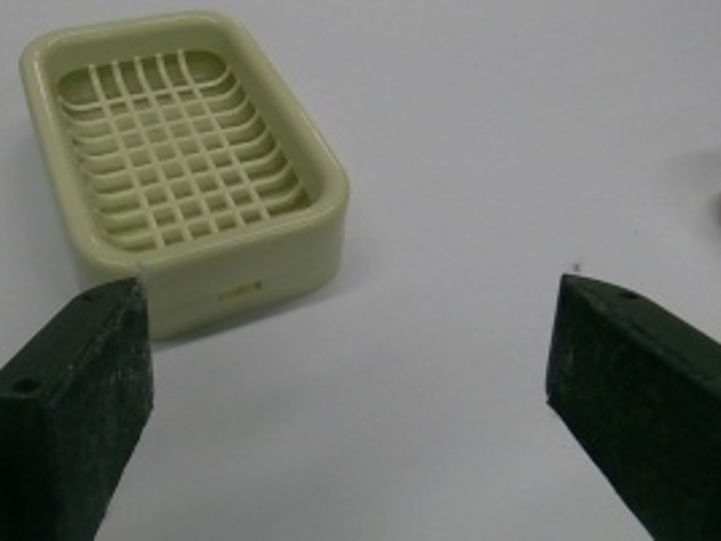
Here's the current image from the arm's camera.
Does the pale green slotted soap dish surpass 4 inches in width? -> nope
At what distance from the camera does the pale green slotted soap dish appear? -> 7.9 inches
